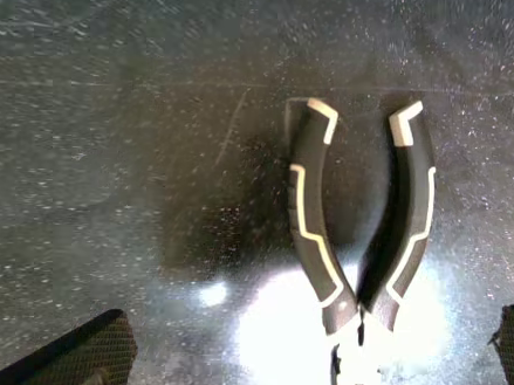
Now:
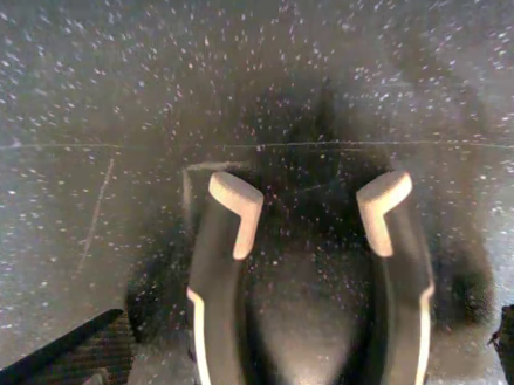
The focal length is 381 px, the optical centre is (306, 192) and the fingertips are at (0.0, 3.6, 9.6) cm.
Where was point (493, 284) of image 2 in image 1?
[471, 181]
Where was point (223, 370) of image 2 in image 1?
[313, 213]
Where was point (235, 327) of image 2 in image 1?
[321, 189]
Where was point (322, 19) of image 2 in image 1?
[371, 16]
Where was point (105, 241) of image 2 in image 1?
[235, 144]
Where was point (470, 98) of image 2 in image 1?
[454, 65]
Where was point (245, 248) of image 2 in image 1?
[329, 139]
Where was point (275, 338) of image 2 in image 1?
[336, 211]
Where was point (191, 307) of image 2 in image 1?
[295, 175]
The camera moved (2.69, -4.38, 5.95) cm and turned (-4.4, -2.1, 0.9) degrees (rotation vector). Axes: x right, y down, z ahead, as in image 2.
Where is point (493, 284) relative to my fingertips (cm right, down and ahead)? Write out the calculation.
Same point in image 1: (471, 181)
Lens distortion: small
Without the rotation = (471, 181) rotated by (4.4, 2.1, -0.9) degrees = (488, 148)
Shift in y = 148 - 284 = -136 px
Pixels from centre = 148 - 192 = -44 px
Depth = (focal length · move down - pixels from centre · move ahead) / shift = (381 · (-4.38) - (-44) · 5.95) / (-136) = (-1668.78 - (-261.8)) / (-136) = -1406.98 / (-136) = 10.3 cm
Right of the camera = (x - centre x) · depth / focal length = (493 - 306) · 10.3 / 381 = 5.1 cm
Down from the camera = (y - centre y) · depth / focal length = (284 - 192) · 10.3 / 381 = 2.5 cm
Offset = (right, down, depth) - fingertips = (5.1, 2.5, 10.3) - (0.0, 3.6, 9.6) = (5.1, -1.1, 0.7) cm
Between the fingers? no
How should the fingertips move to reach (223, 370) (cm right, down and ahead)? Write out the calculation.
Same point in image 1: (313, 213)
Lens distortion: small
Without the rotation = (313, 213) rotated by (4.4, 2.1, -0.9) degrees = (327, 184)
Shift in y = 184 - 370 = -186 px
Pixels from centre = 184 - 192 = -8 px
Depth = (focal length · move down - pixels from centre · move ahead) / shift = (381 · (-4.38) - (-8) · 5.95) / (-186) = (-1668.78 - (-47.6)) / (-186) = -1621.18 / (-186) = 8.7 cm
Right of the camera = (x - centre x) · depth / focal length = (223 - 306) · 8.7 / 381 = -1.9 cm
Down from the camera = (y - centre y) · depth / focal length = (370 - 192) · 8.7 / 381 = 4.1 cm
Offset = (right, down, depth) - fingertips = (-1.9, 4.1, 8.7) - (0.0, 3.6, 9.6) = (-1.9, 0.5, -0.9) cm
Between the fingers? yes
